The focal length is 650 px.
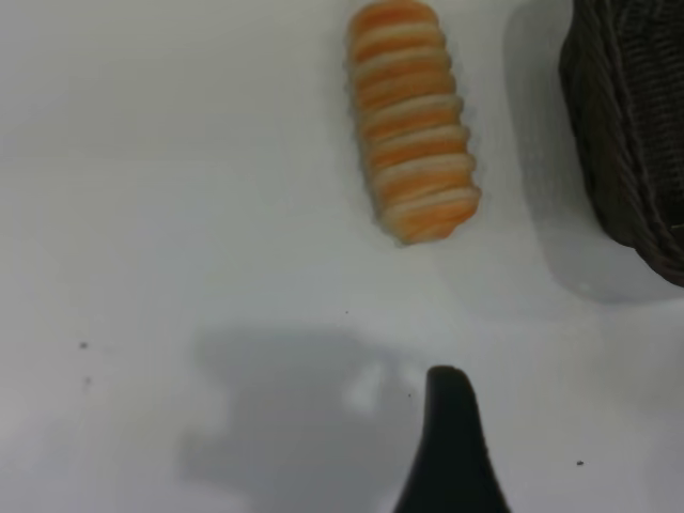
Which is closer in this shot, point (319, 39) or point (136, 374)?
point (136, 374)

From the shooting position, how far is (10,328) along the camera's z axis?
0.382 m

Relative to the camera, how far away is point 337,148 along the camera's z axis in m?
0.413

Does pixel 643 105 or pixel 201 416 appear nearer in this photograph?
pixel 201 416

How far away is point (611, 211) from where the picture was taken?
0.385 metres

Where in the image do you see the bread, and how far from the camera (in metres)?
(412,119), 0.378 metres

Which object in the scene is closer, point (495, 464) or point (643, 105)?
point (495, 464)

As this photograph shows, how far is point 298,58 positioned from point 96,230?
0.165m

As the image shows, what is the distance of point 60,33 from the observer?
0.413 metres

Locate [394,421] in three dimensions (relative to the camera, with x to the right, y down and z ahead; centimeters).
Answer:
(2.7, 9.3, 38.8)

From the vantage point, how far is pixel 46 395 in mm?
377

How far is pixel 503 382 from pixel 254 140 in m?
0.213

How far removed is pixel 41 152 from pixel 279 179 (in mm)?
144

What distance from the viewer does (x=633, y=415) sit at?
0.399m

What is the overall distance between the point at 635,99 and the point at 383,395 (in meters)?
0.252

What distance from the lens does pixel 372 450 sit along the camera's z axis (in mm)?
384

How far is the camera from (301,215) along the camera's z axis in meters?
0.404

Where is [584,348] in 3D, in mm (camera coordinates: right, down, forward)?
(144, 52, 403)
